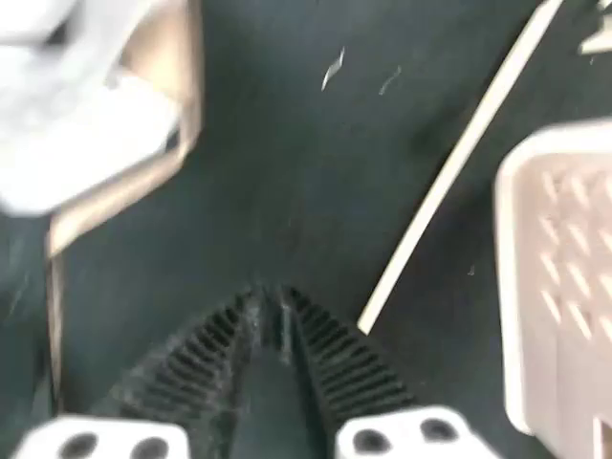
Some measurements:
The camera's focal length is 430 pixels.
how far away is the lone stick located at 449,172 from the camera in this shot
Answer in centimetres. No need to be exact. 19
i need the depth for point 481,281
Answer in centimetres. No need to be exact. 20
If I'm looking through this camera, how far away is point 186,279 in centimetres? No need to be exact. 18
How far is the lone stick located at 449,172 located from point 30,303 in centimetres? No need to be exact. 18
